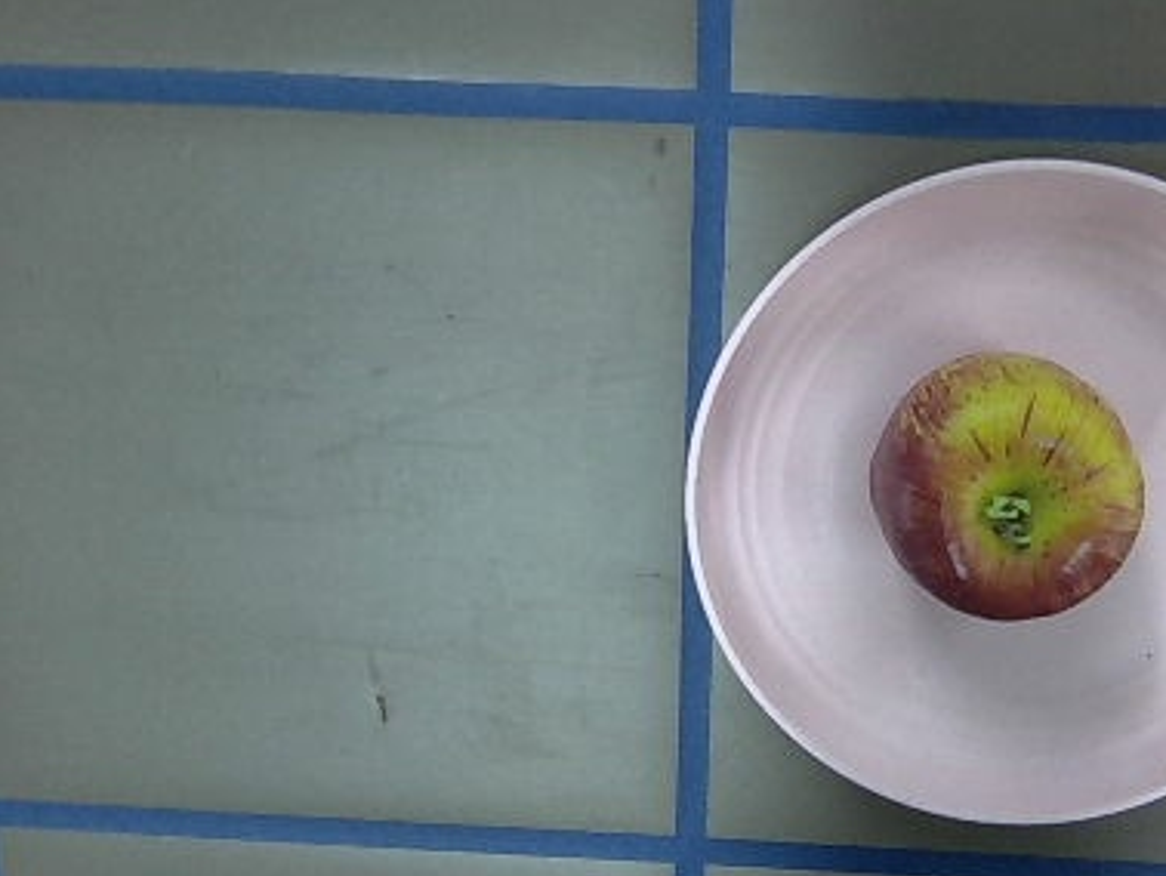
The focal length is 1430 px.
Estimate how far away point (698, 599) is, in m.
0.453
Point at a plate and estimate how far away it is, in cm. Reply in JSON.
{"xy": [1087, 710], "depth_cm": 44.7}
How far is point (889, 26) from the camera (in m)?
0.409
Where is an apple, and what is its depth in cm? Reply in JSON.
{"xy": [1007, 464], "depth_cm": 36.4}
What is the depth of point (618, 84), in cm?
41.6
